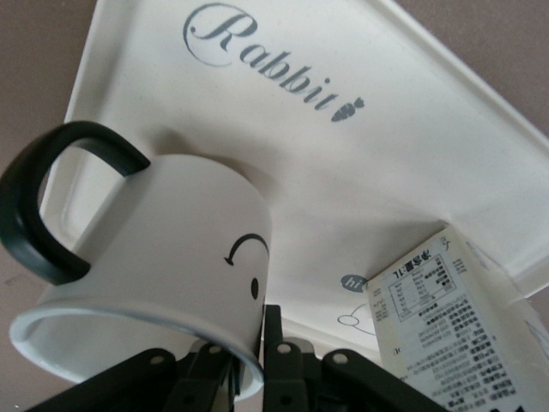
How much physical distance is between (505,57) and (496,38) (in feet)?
0.035

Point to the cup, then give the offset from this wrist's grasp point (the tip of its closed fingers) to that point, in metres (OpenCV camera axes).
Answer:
(171,249), offset (-0.025, -0.049, -0.052)

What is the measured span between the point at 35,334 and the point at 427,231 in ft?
0.680

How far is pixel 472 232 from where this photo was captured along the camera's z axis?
0.211 m

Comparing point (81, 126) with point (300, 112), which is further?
point (300, 112)

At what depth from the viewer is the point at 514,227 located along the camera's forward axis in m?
0.208

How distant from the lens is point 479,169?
183 millimetres

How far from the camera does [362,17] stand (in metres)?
0.136

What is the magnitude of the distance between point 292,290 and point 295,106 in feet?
0.448

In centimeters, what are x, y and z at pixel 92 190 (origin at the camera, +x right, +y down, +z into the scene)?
(-10.3, -1.0, 18.4)

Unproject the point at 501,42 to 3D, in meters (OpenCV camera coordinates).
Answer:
(0.098, -0.073, 0.145)

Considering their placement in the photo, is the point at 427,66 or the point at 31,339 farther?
the point at 427,66

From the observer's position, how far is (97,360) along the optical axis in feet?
0.484

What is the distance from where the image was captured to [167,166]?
0.460 ft

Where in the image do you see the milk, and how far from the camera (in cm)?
(455,326), 16.8 cm

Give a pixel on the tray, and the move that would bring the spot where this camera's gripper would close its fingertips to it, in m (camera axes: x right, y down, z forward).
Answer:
(343,154), offset (0.046, -0.091, 0.012)

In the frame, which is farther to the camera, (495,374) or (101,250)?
(495,374)

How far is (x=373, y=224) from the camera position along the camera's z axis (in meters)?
0.206

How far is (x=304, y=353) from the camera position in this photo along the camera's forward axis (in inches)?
4.93

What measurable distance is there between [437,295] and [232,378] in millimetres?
125
